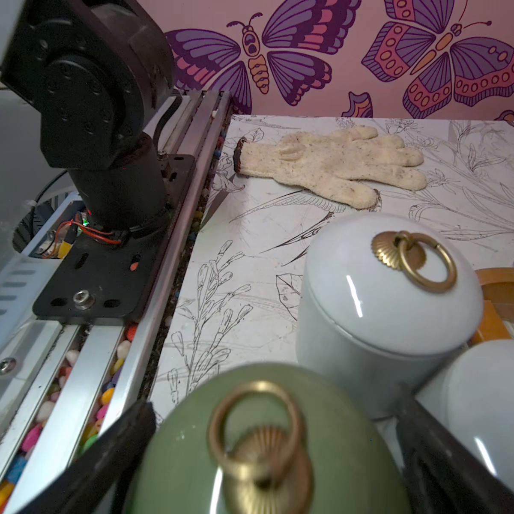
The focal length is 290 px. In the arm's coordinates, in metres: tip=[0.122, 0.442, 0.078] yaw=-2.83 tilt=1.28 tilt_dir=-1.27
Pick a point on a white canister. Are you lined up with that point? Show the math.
White canister: at (381, 329)
Spot straight below the gripper: (275, 417)
Gap right in the image ~ 0.039 m
Gap up in the image ~ 0.025 m
Image right, in the arm's axes = (cos(yaw), sin(yaw)) = (cos(-2.83), sin(-2.83)) = (-0.952, -0.307)
Image up, in the arm's axes = (-sin(yaw), cos(yaw)) = (0.307, -0.952)
Move = gap right * image right + gap up * image up = 0.039 * (-0.952, -0.307) + 0.025 * (0.307, -0.952) = (-0.029, -0.036) m
Target = tip + move = (0.122, 0.442) + (-0.029, -0.036) = (0.093, 0.406) m
Length of the move = sqrt((-0.029)**2 + (-0.036)**2) = 0.046 m
Lined up (within 0.02 m)? 0.046 >= 0.02, so no
